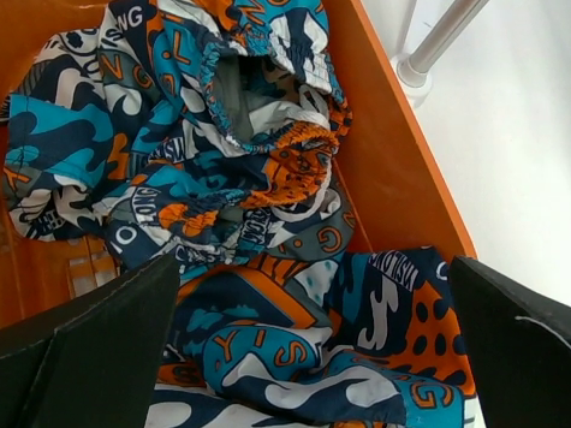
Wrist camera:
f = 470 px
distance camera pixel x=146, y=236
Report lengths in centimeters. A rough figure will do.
Close to 31 centimeters.
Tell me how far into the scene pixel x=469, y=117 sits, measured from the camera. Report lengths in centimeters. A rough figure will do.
Maybe 53 centimeters.
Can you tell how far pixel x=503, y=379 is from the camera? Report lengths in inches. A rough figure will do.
Maybe 4 inches.
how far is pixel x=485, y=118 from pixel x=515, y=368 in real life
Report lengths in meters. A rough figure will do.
Roughly 0.49 meters in a straight line.
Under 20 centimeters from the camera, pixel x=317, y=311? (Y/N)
N
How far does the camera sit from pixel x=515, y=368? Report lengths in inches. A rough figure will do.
About 4 inches from the camera.
